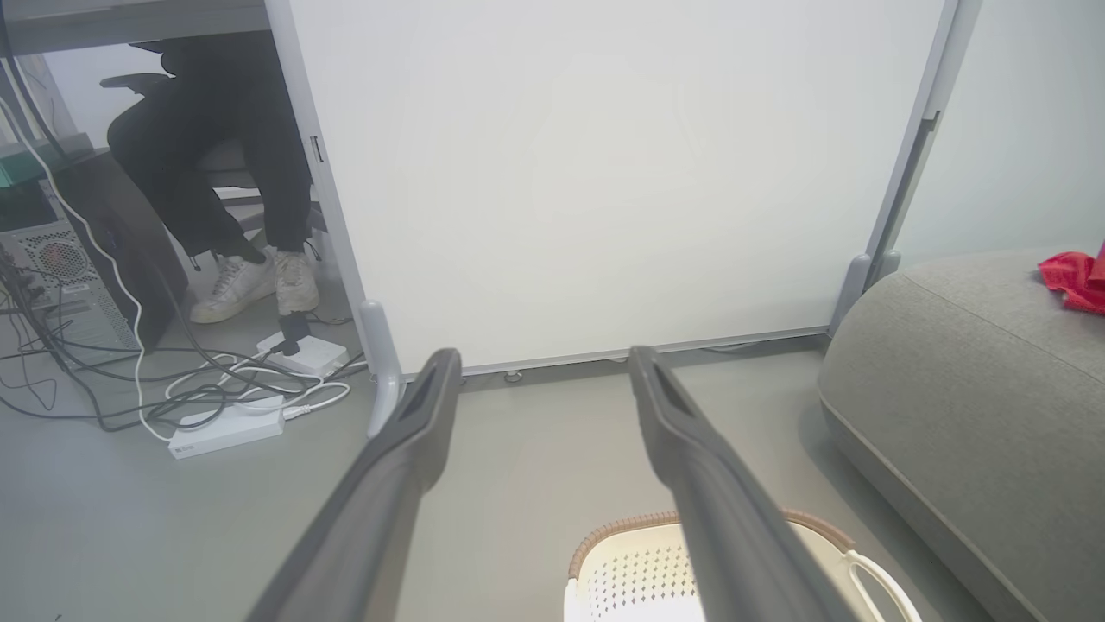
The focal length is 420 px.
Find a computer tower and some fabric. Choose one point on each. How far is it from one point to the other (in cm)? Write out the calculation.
Computer tower: pixel (132, 225), depth ≈ 105.0 cm
Fabric: pixel (961, 383), depth ≈ 44.9 cm
Gap in the image plane ≈ 159.3 cm
Depth gap = 105.0 - 44.9 = 60.1 cm
Total distance = sqrt(gap in the image plane^2 + depth gap^2) = sqrt(159.3^2 + 60.1^2) = 170.3 cm
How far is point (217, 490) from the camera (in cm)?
69.2
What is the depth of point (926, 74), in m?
0.675
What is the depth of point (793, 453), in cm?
72.7
